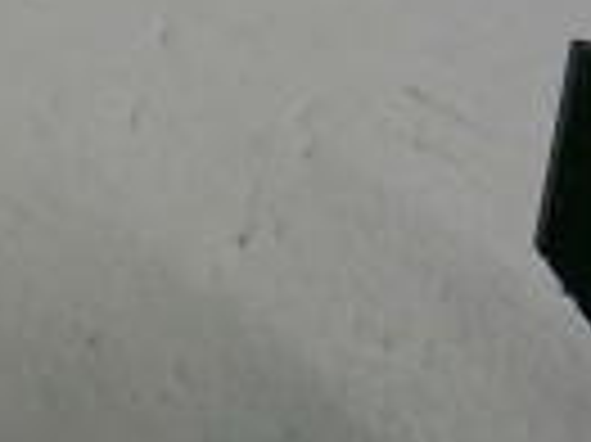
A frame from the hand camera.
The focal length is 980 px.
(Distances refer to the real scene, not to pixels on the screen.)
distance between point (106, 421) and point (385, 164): 2.4 in.
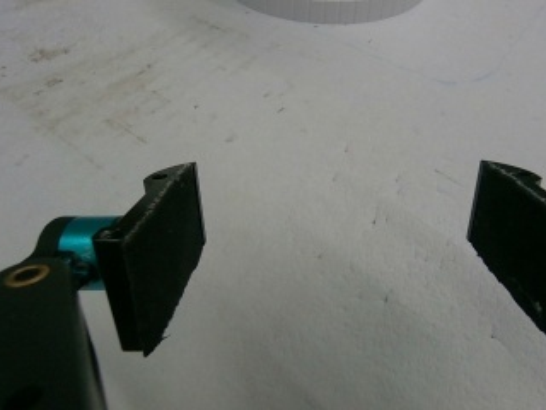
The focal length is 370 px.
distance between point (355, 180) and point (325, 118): 1.7 in.
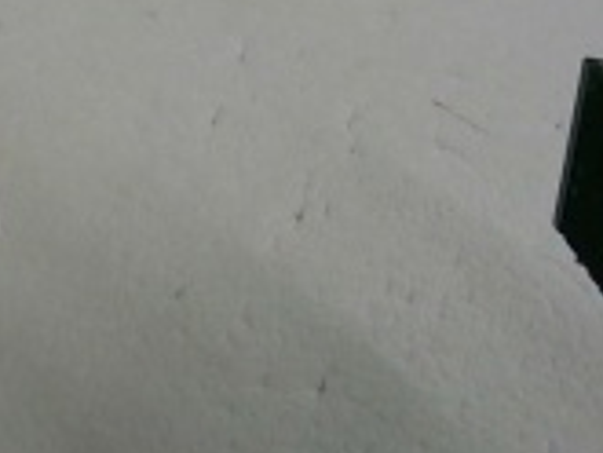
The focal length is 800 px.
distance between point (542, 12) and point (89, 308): 4.9 in.
